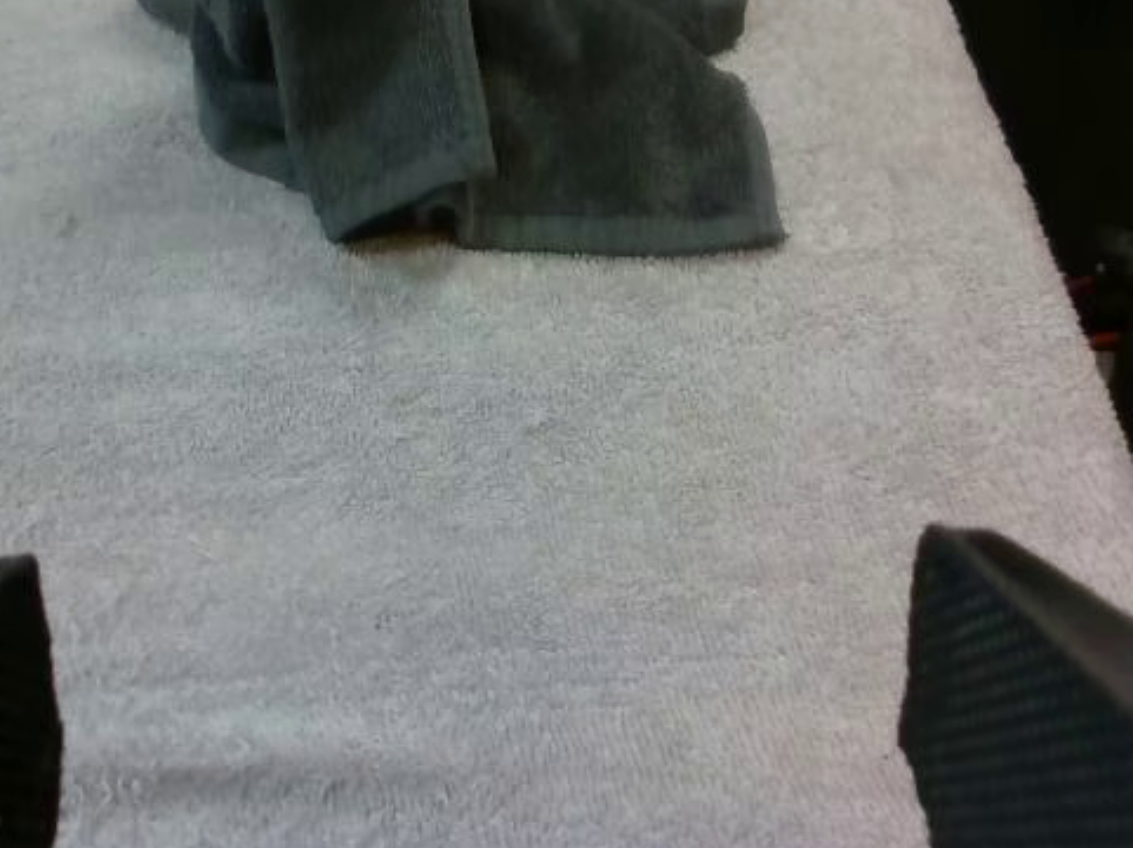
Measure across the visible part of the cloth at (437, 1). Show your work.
Actual size ≈ 24.0 cm
Edges: (142, 1), (743, 1)
Size in pixels = 743 - 142 = 601 px
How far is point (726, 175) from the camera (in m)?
0.467
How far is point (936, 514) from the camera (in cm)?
37.7
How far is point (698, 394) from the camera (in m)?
0.417
